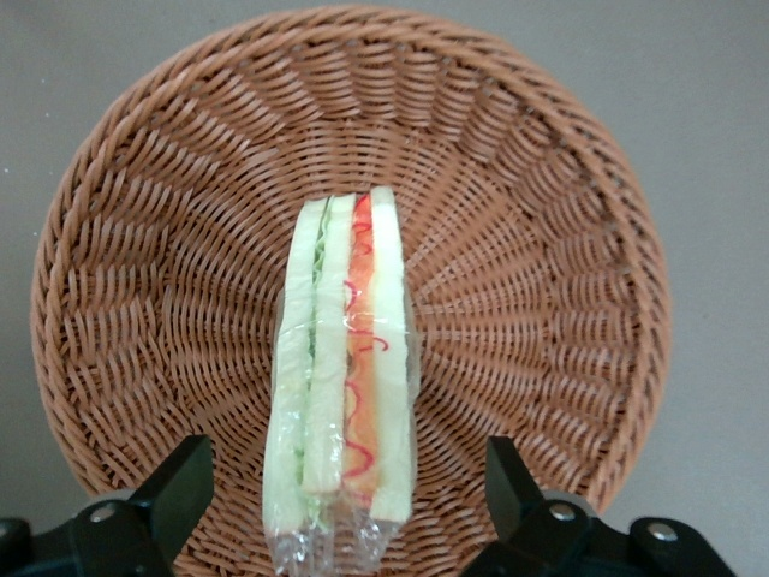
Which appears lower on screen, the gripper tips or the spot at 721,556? the spot at 721,556
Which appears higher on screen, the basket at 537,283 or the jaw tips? the basket at 537,283
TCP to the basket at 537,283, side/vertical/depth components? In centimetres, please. right 9.3 centimetres, up 4.3 centimetres, forward 9.5 centimetres
